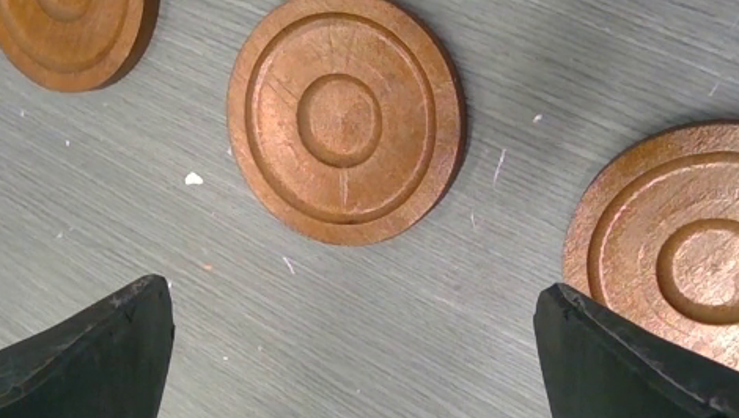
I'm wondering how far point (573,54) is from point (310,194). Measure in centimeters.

12.6

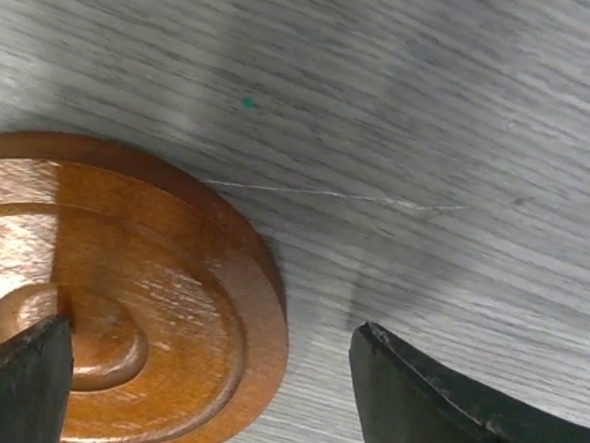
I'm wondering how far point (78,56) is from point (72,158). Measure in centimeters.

2.0

